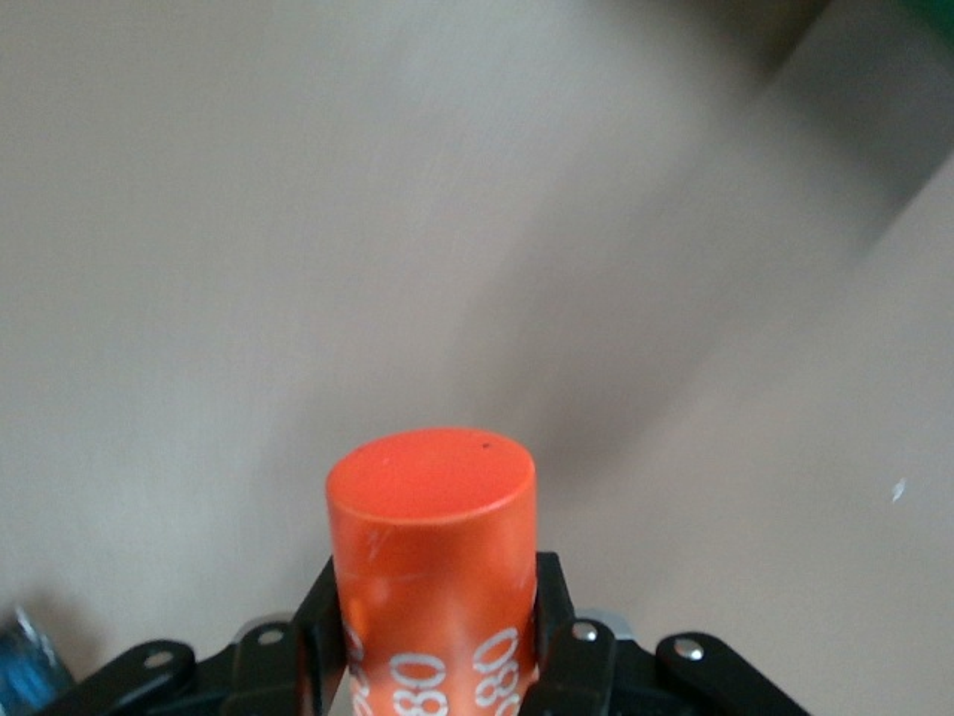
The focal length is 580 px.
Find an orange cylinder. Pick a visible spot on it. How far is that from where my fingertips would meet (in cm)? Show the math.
Where the fingertips would meet: at (445, 583), depth ≈ 16.4 cm
Orange cylinder: at (433, 507), depth ≈ 11.2 cm
Forward = object depth − fingertip depth = 11.2 − 16.4 = -5.2 cm
Right of the fingertips ≈ 0.1 cm
Down from the fingertips ≈ -3.5 cm
Total distance = √(forward² + right² + down²) = √((-5.2)² + 0.1² + (-3.5)²) = 6.3 cm
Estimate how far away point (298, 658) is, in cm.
10.9
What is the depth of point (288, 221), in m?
0.210
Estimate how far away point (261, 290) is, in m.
0.214
